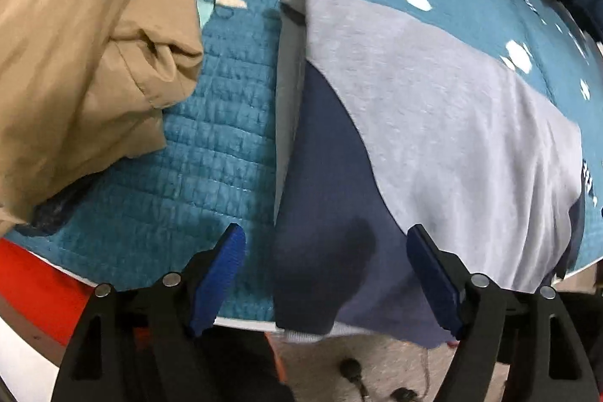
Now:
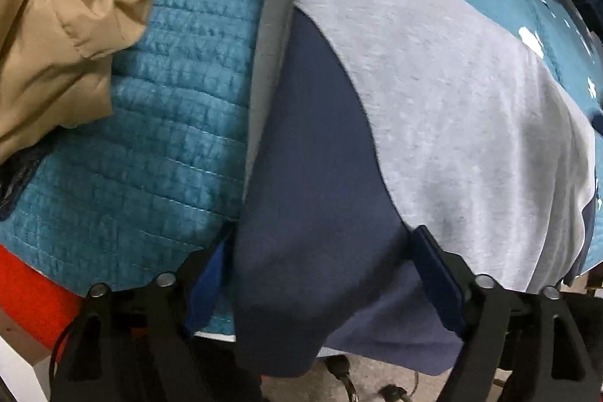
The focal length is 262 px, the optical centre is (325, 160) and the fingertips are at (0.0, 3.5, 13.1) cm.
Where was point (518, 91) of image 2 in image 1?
[495, 109]
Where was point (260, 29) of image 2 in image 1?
[277, 73]
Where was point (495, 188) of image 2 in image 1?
[475, 193]
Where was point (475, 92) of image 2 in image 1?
[454, 116]
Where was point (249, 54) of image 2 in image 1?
[270, 94]
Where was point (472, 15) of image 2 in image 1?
[451, 49]
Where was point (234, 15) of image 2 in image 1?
[254, 60]
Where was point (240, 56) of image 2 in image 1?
[263, 97]
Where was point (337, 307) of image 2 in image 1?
[345, 289]
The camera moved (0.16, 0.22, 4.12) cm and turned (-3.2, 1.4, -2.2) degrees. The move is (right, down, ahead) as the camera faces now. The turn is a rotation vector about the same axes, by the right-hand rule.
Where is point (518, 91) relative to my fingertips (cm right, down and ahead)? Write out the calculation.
In image 1: (495, 109)
Lens distortion: too large to triangulate
Estimated depth ≈ 15.7 cm
Right of the camera ≈ 15.0 cm
Down from the camera ≈ -5.4 cm
Offset = (right, down, depth) - fingertips = (15.0, -5.4, 15.7) - (0.0, 3.5, 13.1) = (15.0, -8.9, 2.6) cm
Is that point where the fingertips would close? no
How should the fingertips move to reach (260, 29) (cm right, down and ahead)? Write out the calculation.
In image 1: (277, 73)
Lens distortion: too large to triangulate
Estimated depth ≈ 13.7 cm
Right of the camera ≈ -3.9 cm
Down from the camera ≈ -7.8 cm
Offset = (right, down, depth) - fingertips = (-3.9, -7.8, 13.7) - (0.0, 3.5, 13.1) = (-3.9, -11.3, 0.6) cm
Is that point where the fingertips would close? no
